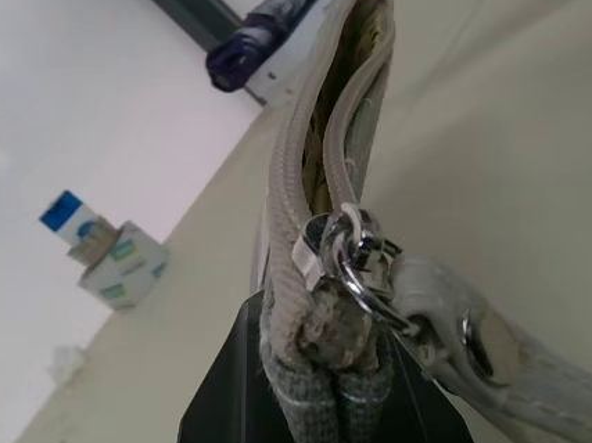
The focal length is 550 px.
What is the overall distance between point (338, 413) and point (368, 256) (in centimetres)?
1.8

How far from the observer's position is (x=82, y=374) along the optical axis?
1.792ft

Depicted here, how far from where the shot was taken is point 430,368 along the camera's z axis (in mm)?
68

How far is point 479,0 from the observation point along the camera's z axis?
1.293ft

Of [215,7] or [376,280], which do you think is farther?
[215,7]

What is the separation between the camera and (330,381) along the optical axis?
61 mm

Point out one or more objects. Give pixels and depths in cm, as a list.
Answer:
- pouch (330, 158): 9.1 cm

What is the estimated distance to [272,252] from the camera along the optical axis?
0.07 meters

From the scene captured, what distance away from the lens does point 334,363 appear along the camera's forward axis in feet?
0.20

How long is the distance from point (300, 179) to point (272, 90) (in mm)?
566

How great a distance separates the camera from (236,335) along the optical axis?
0.252 ft

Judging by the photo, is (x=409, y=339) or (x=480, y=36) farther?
(x=480, y=36)

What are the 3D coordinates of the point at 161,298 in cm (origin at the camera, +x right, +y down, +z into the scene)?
(-12.9, 7.4, 51.6)

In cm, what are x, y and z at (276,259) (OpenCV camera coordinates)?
(-0.3, 0.5, 6.9)

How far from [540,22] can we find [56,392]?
56.6cm

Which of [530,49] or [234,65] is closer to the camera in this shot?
[530,49]

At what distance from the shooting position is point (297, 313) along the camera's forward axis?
0.06 metres

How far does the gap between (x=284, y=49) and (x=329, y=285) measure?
555mm
